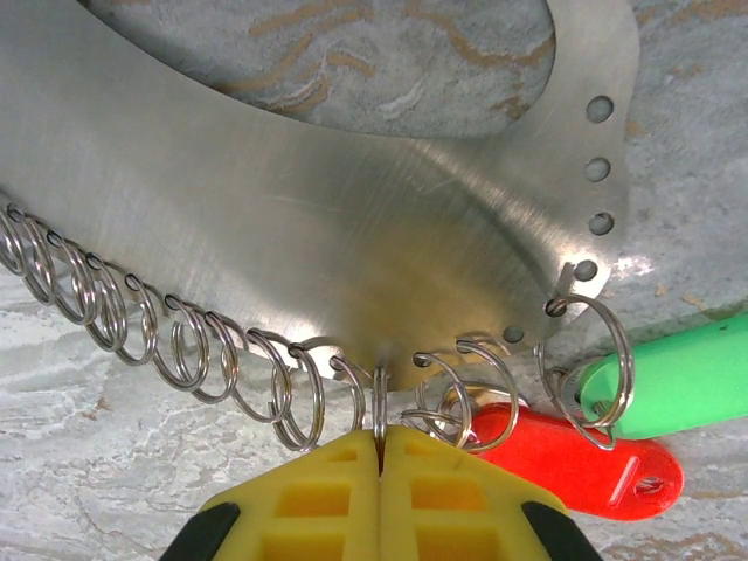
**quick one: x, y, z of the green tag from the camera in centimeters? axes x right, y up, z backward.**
(6.1, -1.8, -8.7)

